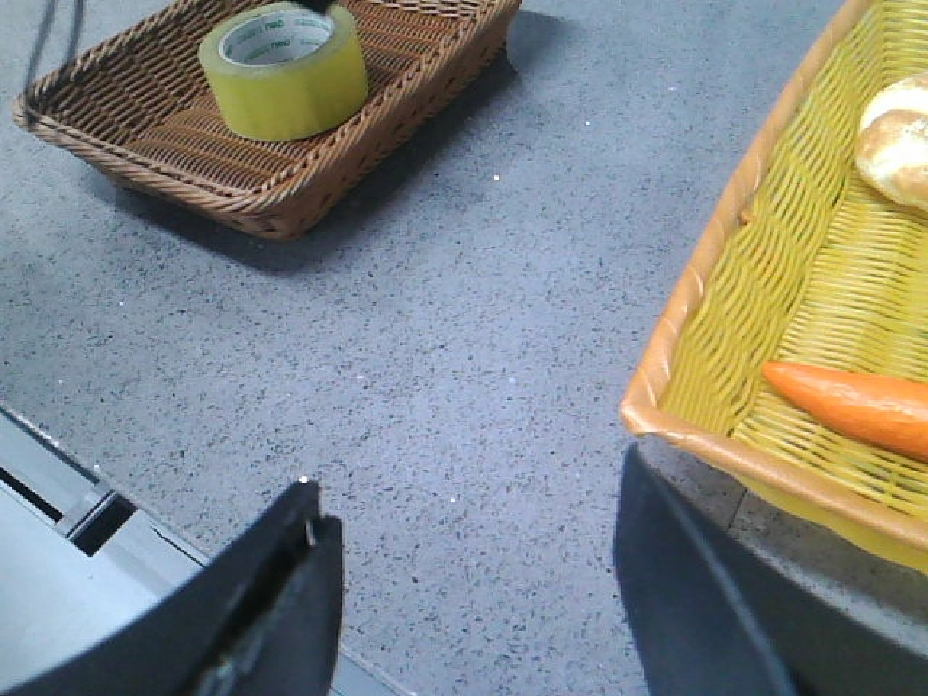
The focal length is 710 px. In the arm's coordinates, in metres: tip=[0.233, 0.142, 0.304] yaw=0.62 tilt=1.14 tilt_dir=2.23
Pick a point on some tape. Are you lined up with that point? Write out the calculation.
Tape: pixel (282, 64)
Going straight down, the gripper lands: below the image
Gap right in the image ≈ -0.130 m
Gap up in the image ≈ 0.398 m
Image right, in the arm's axes = (cos(yaw), sin(yaw)) = (cos(0.62), sin(0.62)) = (0.814, 0.581)
Image up, in the arm's axes = (-sin(yaw), cos(yaw)) = (-0.581, 0.814)
Move = gap right × image right + gap up × image up = -0.130 × (0.814, 0.581) + 0.398 × (-0.581, 0.814) = (-0.337, 0.248) m
Target = tip + move = (0.233, 0.142) + (-0.337, 0.248) = (-0.104, 0.390) m
Length of the move = √((-0.337)² + 0.248²) = 0.418 m
Lined up (within 0.02 m)? 0.418 ≥ 0.02, so no
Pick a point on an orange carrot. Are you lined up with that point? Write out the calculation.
Orange carrot: pixel (877, 409)
Going straight down, the gripper lands: below the image
Gap right in the image ≈ 0.153 m
Gap up in the image ≈ 0.124 m
Image right, in the arm's axes = (cos(yaw), sin(yaw)) = (cos(0.62), sin(0.62)) = (0.814, 0.581)
Image up, in the arm's axes = (-sin(yaw), cos(yaw)) = (-0.581, 0.814)
Move = gap right × image right + gap up × image up = 0.153 × (0.814, 0.581) + 0.124 × (-0.581, 0.814) = (0.052, 0.190) m
Target = tip + move = (0.233, 0.142) + (0.052, 0.190) = (0.285, 0.332) m
Length of the move = √(0.052² + 0.190²) = 0.197 m
Lined up (within 0.02 m)? 0.197 ≥ 0.02, so no
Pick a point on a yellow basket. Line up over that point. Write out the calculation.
Yellow basket: pixel (806, 271)
Going straight down, the gripper lands: below the image
Gap right in the image ≈ 0.163 m
Gap up in the image ≈ 0.228 m
Image right, in the arm's axes = (cos(yaw), sin(yaw)) = (cos(0.62), sin(0.62)) = (0.814, 0.581)
Image up, in the arm's axes = (-sin(yaw), cos(yaw)) = (-0.581, 0.814)
Move = gap right × image right + gap up × image up = 0.163 × (0.814, 0.581) + 0.228 × (-0.581, 0.814) = (0.000, 0.280) m
Target = tip + move = (0.233, 0.142) + (0.000, 0.280) = (0.233, 0.422) m
Length of the move = √(0.000² + 0.280²) = 0.280 m
Lined up before moving (within 0.02 m)? 0.280 ≥ 0.02, so no
